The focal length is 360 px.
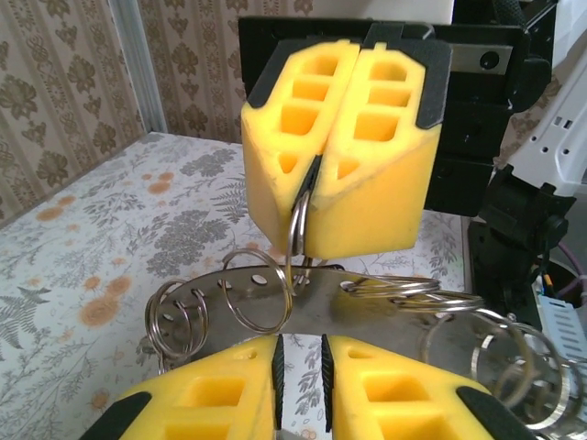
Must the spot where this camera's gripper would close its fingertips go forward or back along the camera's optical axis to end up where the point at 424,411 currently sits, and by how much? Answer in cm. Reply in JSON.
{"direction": "back", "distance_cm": 3.5}

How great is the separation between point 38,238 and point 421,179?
0.635 meters

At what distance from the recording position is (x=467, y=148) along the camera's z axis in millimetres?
135

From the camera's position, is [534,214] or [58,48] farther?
[58,48]

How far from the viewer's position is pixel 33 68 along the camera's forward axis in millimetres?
615

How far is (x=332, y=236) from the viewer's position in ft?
0.257

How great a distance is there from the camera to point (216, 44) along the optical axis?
748 millimetres

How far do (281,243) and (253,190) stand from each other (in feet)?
0.061

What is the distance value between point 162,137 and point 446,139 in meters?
0.810

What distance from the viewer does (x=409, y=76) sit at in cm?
9.5

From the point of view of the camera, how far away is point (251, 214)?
99 millimetres

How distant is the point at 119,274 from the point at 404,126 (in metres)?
0.497

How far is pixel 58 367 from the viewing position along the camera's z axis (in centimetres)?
38.2

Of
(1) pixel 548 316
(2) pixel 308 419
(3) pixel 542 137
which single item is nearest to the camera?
(2) pixel 308 419

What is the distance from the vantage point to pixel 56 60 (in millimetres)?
649

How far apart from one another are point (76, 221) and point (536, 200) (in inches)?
25.79

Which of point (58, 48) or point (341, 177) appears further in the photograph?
point (58, 48)

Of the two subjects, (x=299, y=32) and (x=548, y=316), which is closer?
(x=299, y=32)

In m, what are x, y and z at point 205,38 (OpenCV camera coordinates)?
(-0.191, -0.383, 0.748)

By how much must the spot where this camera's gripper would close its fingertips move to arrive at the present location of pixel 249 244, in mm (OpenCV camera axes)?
(-73, 1, 444)

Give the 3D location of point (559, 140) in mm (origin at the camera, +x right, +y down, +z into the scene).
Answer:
(267, -81, 359)

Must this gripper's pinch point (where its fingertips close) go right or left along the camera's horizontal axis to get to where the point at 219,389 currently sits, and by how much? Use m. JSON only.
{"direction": "left", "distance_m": 0.017}

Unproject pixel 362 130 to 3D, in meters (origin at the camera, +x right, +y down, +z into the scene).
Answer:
(0.017, -0.023, 0.090)

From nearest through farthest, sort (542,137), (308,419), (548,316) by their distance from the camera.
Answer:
1. (308,419)
2. (542,137)
3. (548,316)

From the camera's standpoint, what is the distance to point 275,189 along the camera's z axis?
0.255 ft

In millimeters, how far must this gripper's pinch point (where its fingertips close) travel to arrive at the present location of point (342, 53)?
84

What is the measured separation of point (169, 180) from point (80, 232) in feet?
0.607
